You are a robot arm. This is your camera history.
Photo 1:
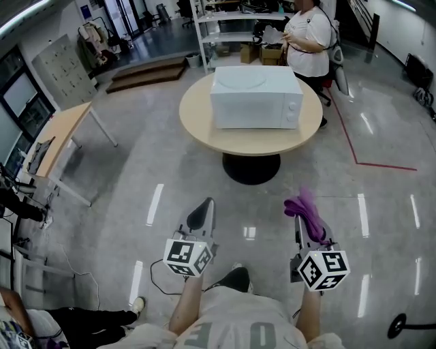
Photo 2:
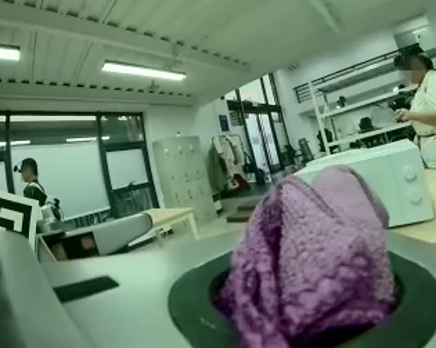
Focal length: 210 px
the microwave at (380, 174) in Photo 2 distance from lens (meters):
0.50
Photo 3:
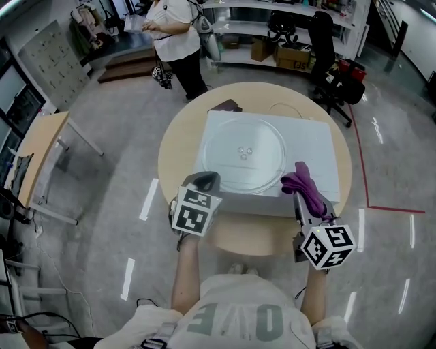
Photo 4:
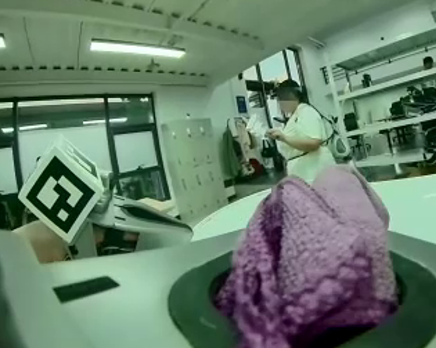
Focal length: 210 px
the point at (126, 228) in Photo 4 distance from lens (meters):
0.25
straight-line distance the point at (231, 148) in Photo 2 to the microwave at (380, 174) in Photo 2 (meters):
4.96
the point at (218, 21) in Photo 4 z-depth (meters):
2.47
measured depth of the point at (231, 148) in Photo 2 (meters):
5.42
